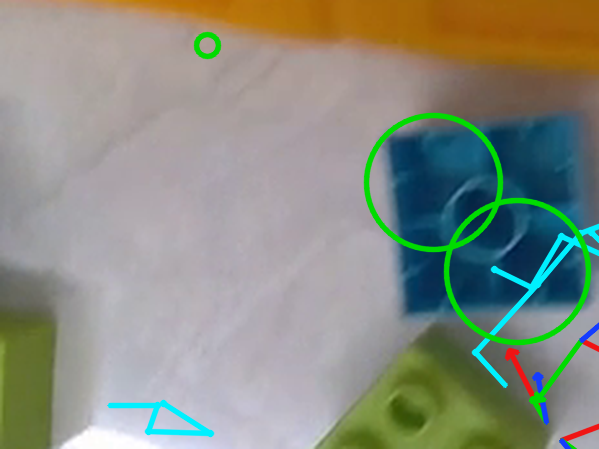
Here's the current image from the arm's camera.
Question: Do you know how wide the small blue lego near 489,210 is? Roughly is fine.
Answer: 0.03 m

